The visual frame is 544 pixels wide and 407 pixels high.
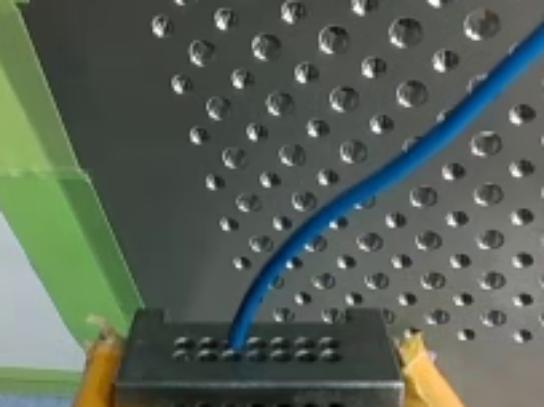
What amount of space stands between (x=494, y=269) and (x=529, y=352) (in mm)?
49

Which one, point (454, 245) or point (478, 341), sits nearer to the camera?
point (454, 245)

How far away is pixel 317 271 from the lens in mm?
307

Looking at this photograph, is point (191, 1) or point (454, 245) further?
point (454, 245)

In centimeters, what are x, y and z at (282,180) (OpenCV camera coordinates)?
(0.4, -0.8, 28.0)

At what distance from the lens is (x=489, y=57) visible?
0.766 ft

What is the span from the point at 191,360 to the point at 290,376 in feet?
0.055

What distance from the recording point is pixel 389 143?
0.260 metres

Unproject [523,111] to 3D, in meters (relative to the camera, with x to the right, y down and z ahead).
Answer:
(0.075, -0.027, 0.248)

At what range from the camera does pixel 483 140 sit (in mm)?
256

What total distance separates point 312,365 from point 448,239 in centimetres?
16.4

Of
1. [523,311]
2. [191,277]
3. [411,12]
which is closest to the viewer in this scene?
[411,12]

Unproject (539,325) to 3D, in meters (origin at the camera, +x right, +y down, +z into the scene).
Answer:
(0.100, 0.046, 0.304)

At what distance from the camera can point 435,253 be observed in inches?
11.37

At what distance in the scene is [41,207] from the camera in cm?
31.5

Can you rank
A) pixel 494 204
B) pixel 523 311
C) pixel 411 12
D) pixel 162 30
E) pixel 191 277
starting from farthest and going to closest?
pixel 191 277, pixel 523 311, pixel 494 204, pixel 162 30, pixel 411 12

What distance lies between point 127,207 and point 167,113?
0.051m

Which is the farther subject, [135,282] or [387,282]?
[135,282]

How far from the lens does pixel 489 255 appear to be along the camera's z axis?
28.5 cm

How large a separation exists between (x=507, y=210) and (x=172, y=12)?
0.125 meters

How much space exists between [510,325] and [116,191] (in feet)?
0.515

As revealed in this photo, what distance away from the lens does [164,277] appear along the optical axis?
1.077 feet

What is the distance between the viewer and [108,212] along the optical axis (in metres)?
0.308
